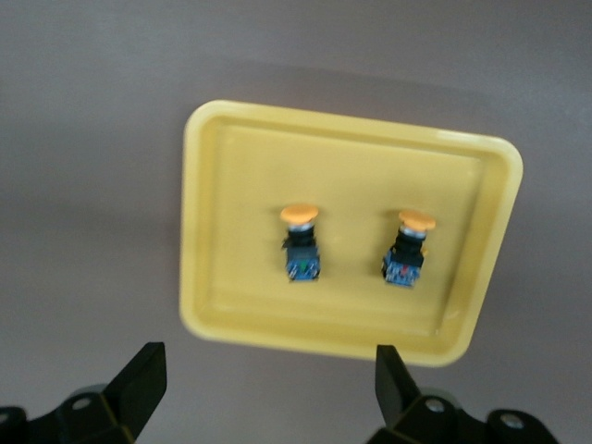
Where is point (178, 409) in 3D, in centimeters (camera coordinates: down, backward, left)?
(25.1, -47.9, 16.1)

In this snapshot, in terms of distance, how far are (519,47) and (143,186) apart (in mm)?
408

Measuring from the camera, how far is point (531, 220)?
15.32 inches

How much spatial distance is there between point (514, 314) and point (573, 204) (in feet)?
0.46

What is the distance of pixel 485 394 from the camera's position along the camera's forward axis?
1.494ft

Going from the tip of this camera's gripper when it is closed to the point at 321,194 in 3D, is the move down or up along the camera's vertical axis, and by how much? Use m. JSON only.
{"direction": "up", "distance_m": 0.091}

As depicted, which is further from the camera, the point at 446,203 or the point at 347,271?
the point at 347,271

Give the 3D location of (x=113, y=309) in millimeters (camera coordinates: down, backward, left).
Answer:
(106, -440, 229)

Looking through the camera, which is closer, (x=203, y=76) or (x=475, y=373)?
(x=203, y=76)

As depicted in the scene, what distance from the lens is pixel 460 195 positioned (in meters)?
0.39

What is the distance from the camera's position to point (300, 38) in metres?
0.34

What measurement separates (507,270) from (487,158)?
13.6 cm

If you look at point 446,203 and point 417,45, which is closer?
point 417,45

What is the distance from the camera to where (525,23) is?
13.17 inches

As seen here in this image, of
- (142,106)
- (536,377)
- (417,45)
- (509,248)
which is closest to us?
(417,45)

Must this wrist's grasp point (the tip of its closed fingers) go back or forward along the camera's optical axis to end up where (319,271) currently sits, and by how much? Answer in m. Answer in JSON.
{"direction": "forward", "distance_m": 0.225}

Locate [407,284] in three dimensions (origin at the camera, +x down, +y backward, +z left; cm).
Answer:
(6.6, -38.7, -11.8)

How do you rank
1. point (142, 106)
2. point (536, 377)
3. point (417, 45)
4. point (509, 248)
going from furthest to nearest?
point (536, 377), point (509, 248), point (142, 106), point (417, 45)

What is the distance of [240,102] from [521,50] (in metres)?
0.28

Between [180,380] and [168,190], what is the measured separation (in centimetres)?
25.3

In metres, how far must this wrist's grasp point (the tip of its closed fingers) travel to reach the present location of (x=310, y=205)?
0.25

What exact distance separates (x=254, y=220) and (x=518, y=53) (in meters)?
0.31

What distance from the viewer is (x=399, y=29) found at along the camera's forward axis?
340mm

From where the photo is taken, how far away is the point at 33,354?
46.2 cm

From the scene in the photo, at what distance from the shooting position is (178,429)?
48.9 centimetres

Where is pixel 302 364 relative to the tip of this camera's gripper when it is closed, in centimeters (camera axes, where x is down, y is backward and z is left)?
(12.0, -28.9, -1.5)

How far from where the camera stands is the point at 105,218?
16.00 inches
